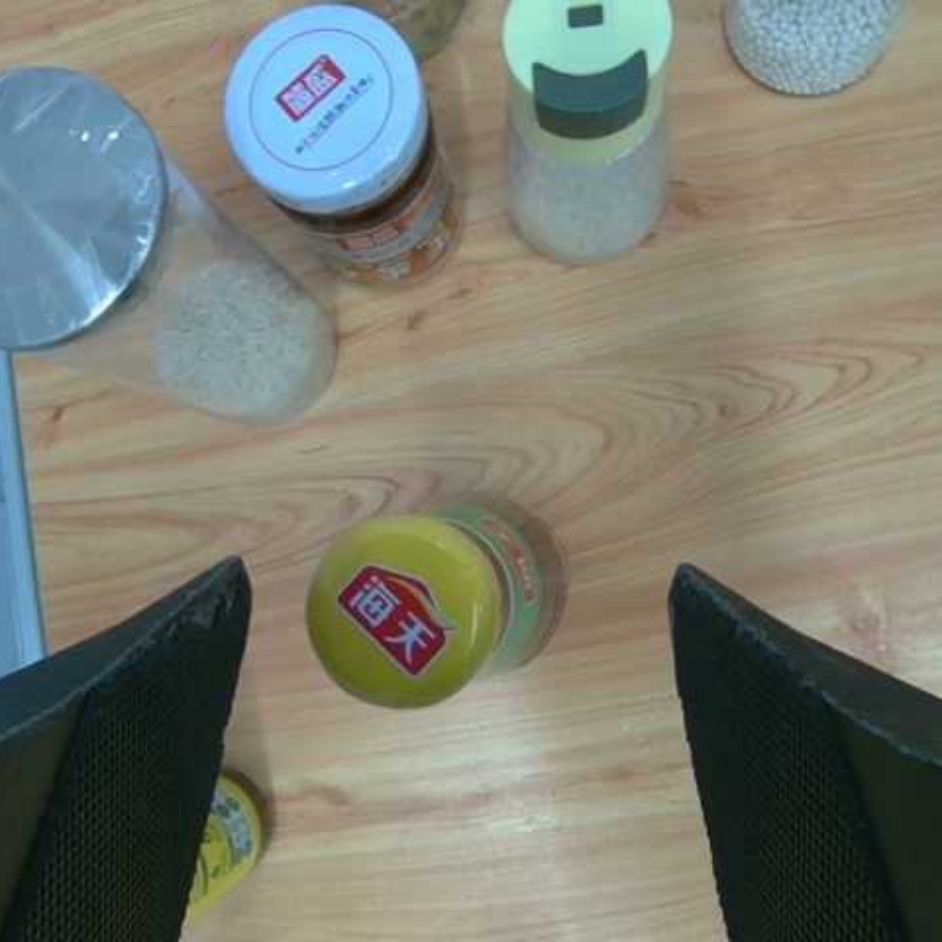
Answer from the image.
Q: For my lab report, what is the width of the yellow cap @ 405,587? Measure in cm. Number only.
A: 3.3
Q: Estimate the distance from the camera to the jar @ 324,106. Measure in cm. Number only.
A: 25.2
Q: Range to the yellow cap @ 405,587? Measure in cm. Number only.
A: 14.1
